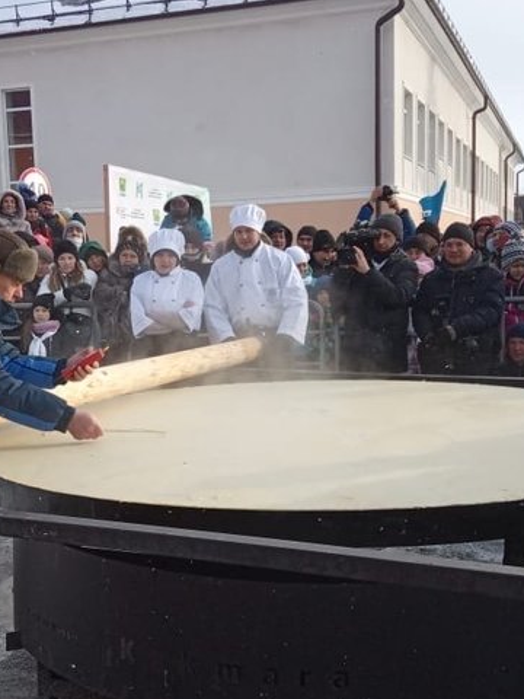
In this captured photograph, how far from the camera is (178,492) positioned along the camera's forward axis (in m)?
2.40

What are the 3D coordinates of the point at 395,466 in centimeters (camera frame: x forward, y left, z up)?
(266, -38, -34)

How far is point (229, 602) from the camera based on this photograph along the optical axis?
2.48 meters

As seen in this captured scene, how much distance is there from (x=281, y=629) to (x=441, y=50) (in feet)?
73.5

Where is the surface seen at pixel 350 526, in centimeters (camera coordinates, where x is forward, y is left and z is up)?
(220, -21, -42)

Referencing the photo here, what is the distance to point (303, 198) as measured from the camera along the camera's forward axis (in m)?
18.7

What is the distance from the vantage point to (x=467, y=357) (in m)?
6.42

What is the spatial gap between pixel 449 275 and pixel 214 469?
4.25m

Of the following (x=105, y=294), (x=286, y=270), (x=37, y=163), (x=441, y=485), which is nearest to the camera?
(x=441, y=485)

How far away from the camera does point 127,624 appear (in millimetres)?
2626

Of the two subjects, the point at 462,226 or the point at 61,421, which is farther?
the point at 462,226

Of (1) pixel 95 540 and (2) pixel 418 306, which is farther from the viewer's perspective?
(2) pixel 418 306

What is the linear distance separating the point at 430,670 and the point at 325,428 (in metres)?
1.03

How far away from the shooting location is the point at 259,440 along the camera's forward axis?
3.09 meters

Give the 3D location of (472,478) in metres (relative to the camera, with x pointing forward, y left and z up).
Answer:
(2.51, -0.57, -0.35)

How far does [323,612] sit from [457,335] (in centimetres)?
406

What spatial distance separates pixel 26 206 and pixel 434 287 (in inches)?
259

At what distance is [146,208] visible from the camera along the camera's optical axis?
9937 millimetres

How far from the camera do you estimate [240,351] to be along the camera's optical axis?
5133 millimetres

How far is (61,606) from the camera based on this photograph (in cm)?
281

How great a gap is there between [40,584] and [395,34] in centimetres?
1692

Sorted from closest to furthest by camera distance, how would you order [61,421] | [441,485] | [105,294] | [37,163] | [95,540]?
[95,540] < [441,485] < [61,421] < [105,294] < [37,163]

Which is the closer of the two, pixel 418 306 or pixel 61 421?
pixel 61 421
